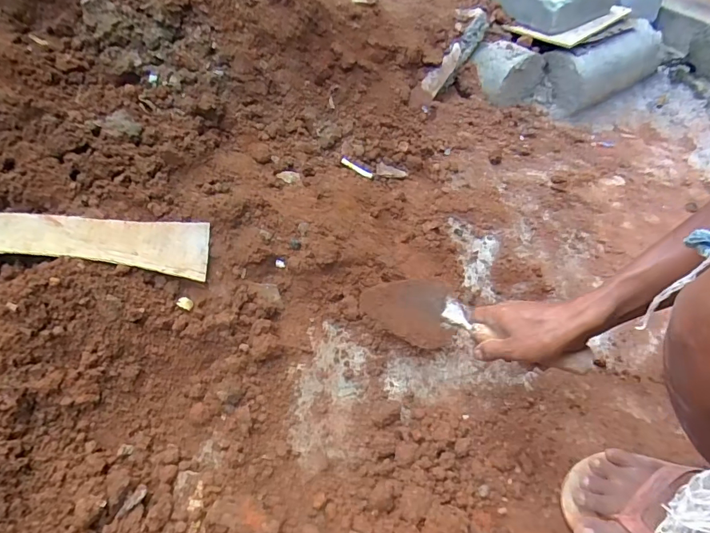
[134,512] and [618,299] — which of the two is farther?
[134,512]

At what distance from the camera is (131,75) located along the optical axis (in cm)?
83.0

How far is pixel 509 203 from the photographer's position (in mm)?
806

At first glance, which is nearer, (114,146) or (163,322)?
(163,322)

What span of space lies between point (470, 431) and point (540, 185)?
19.90 inches

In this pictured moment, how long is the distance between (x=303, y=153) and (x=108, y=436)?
0.549 m

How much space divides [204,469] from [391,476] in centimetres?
21.5

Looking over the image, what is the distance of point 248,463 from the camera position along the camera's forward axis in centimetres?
52.4

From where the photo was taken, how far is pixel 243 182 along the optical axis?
762mm

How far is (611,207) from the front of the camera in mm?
783

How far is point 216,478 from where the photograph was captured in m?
0.511

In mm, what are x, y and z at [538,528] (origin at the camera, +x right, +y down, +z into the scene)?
(199, 282, 479)

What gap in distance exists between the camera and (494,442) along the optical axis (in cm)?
53.4

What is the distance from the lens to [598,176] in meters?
0.841

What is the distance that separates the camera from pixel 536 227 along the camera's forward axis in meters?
0.763

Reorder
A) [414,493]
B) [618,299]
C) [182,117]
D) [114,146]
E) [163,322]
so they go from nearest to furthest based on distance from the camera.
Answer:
[618,299]
[414,493]
[163,322]
[114,146]
[182,117]

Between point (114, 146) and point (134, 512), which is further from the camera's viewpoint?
point (114, 146)

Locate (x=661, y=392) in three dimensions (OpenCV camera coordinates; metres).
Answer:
(0.402, 0.163, 0.568)

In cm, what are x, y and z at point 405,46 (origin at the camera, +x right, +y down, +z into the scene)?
(10.4, -45.1, 88.6)

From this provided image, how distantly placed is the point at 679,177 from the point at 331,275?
2.373 feet

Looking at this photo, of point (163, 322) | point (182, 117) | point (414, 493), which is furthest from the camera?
point (182, 117)

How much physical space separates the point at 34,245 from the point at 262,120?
0.452 m

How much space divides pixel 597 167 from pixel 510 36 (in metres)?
0.369
